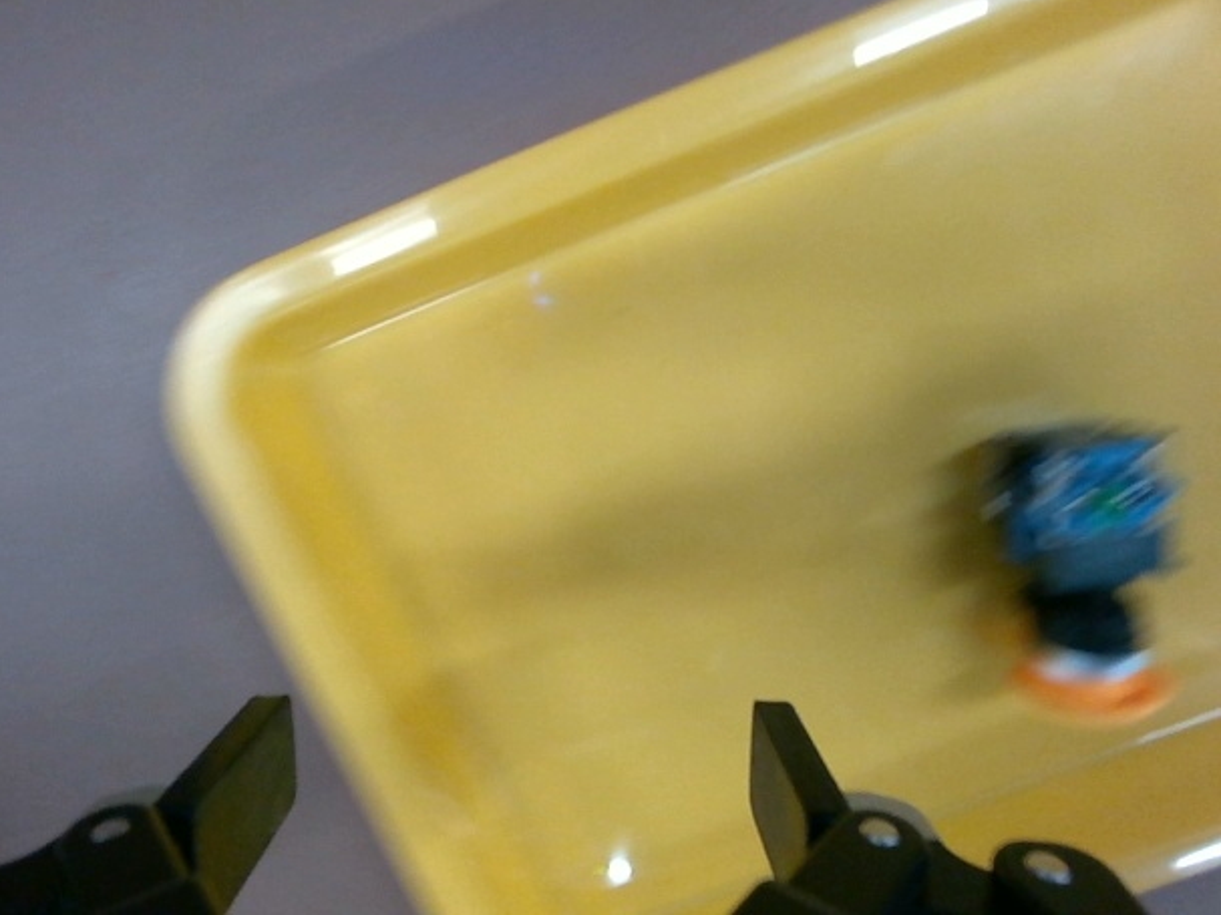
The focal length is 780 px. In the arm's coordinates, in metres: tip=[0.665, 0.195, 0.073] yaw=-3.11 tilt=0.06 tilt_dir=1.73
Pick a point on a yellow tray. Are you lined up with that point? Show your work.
Yellow tray: at (600, 453)
Spot straight below the gripper: (542, 584)
Gap right in the image ~ 0.018 m
Gap up in the image ~ 0.041 m
Image right, in the arm's axes = (cos(yaw), sin(yaw)) = (cos(-3.11), sin(-3.11)) = (-1.000, -0.032)
Image up, in the arm's axes = (-sin(yaw), cos(yaw)) = (0.032, -1.000)
Move = gap right * image right + gap up * image up = 0.018 * (-1.000, -0.032) + 0.041 * (0.032, -1.000) = (-0.017, -0.042) m
New position = tip + move = (0.665, 0.195) + (-0.017, -0.042) = (0.648, 0.153) m
Length of the move = sqrt((-0.017)**2 + (-0.042)**2) = 0.045 m
Lined up (within 0.02 m)? 0.045 >= 0.02, so no
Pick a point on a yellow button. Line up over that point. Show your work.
Yellow button: at (1081, 556)
Spot straight below the gripper: (542, 584)
Gap right in the image ~ 0.150 m
Gap up in the image ~ 0.015 m
Image right, in the arm's axes = (cos(yaw), sin(yaw)) = (cos(-3.11), sin(-3.11)) = (-1.000, -0.032)
Image up, in the arm's axes = (-sin(yaw), cos(yaw)) = (0.032, -1.000)
Move = gap right * image right + gap up * image up = 0.150 * (-1.000, -0.032) + 0.015 * (0.032, -1.000) = (-0.150, -0.020) m
New position = tip + move = (0.665, 0.195) + (-0.150, -0.020) = (0.515, 0.175) m
Length of the move = sqrt((-0.150)**2 + (-0.020)**2) = 0.151 m
Lined up to begin with (within 0.02 m)? 0.151 >= 0.02, so no
